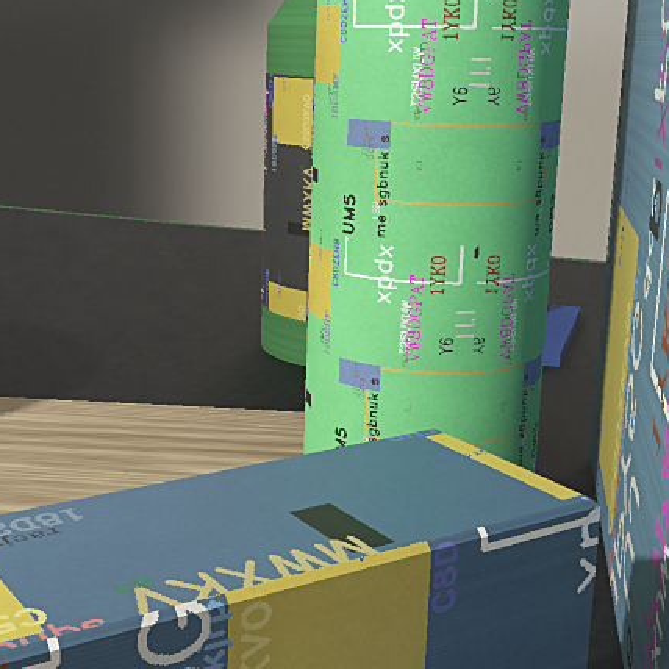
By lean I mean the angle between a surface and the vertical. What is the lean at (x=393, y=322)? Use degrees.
0 degrees

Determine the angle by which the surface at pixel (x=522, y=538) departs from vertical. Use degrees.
0 degrees

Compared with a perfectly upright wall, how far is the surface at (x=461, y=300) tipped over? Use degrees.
0 degrees

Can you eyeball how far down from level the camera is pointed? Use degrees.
14 degrees

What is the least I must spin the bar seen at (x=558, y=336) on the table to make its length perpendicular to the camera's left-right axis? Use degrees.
16 degrees

